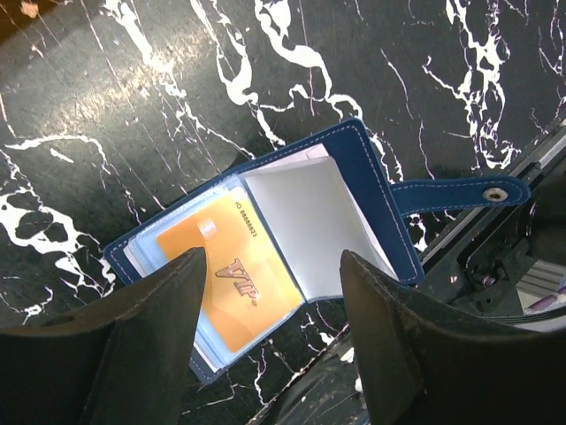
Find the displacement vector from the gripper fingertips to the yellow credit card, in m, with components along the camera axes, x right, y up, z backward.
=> (-0.013, -0.026, -0.056)
